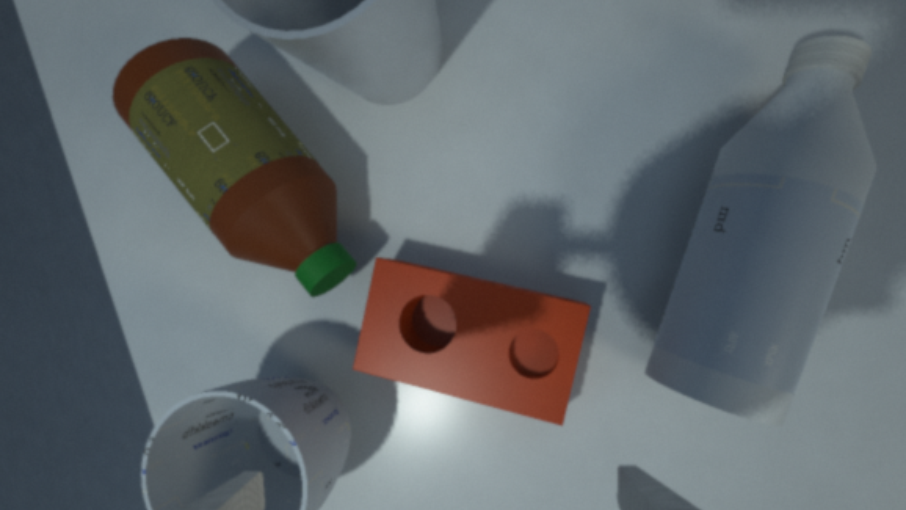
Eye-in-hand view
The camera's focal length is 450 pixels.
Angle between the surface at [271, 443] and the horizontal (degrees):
0
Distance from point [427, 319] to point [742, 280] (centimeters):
16
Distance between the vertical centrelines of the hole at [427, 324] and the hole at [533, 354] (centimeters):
6
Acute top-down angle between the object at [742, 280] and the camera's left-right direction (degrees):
72
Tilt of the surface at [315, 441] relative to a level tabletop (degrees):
88
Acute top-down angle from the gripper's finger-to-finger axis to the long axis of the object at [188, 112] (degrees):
50
